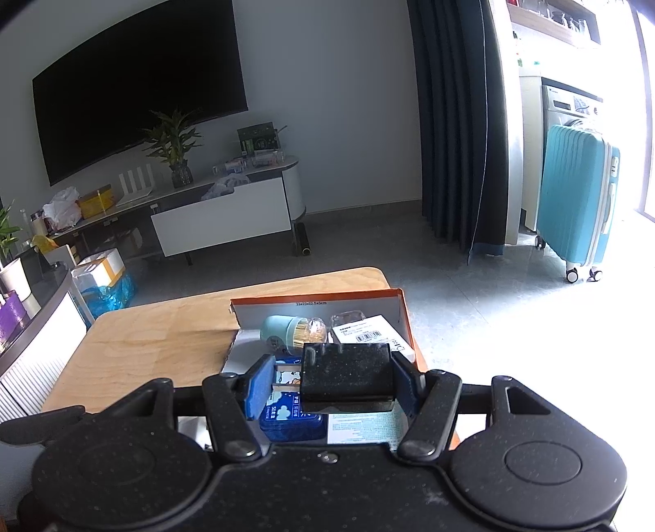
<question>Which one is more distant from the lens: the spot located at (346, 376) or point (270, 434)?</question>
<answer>point (270, 434)</answer>
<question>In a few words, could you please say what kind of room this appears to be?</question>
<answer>A living room</answer>
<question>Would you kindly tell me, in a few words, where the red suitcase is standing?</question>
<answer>The suitcase is light blue, near the curtain.</answer>
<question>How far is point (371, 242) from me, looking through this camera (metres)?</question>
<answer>approximately 1.464 m</answer>
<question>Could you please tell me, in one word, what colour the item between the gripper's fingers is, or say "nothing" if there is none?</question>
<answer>Black</answer>
